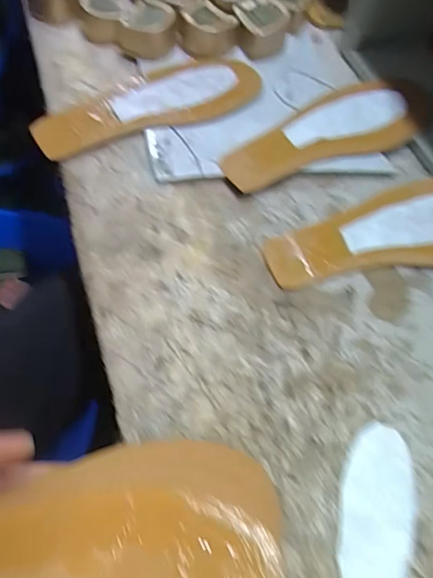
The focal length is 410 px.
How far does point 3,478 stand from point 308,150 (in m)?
0.33

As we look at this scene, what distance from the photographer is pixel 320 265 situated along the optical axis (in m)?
0.32

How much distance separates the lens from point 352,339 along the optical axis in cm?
29.2

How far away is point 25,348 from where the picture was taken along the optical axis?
38.9 cm

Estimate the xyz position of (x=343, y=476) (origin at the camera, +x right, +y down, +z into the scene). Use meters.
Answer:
(0.077, 0.114, 0.247)

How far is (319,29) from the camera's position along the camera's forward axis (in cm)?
44.4

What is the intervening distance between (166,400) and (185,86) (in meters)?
0.29

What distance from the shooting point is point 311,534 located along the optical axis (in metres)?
0.23

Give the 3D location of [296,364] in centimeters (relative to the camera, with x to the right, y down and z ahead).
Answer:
(5.5, 5.2, 28.2)

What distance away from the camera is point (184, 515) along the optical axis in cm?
21.8

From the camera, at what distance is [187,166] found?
0.35 metres

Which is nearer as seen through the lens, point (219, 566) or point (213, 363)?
point (219, 566)

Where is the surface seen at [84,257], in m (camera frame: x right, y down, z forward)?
(-0.100, -0.024, 0.311)

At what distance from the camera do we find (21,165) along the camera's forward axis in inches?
39.63

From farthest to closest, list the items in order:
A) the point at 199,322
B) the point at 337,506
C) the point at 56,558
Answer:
the point at 199,322
the point at 337,506
the point at 56,558

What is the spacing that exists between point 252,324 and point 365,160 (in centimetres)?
18.5

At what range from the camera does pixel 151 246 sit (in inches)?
12.46

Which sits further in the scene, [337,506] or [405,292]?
[405,292]

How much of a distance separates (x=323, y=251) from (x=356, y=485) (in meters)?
0.17

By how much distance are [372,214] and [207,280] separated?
0.14m

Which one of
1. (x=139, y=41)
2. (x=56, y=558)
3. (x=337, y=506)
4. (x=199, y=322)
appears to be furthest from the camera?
(x=139, y=41)

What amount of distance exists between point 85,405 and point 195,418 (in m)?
0.17

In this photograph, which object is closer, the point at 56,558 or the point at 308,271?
the point at 56,558
